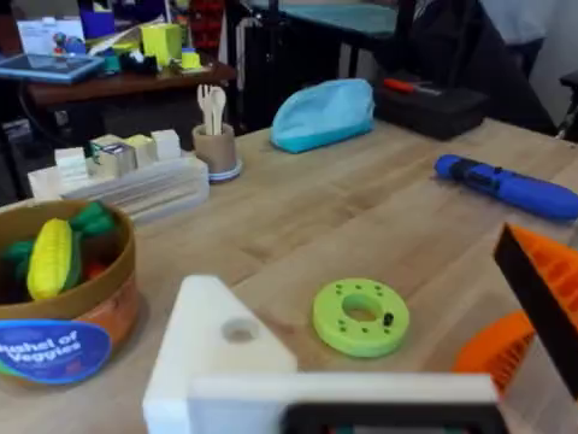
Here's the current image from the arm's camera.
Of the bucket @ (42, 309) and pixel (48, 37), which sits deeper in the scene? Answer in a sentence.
Pixel (48, 37) sits farther back.

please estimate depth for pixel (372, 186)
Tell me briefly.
Looks like 65.6 cm.

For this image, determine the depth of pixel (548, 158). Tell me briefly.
77.9 cm.

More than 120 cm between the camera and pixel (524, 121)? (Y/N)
Y

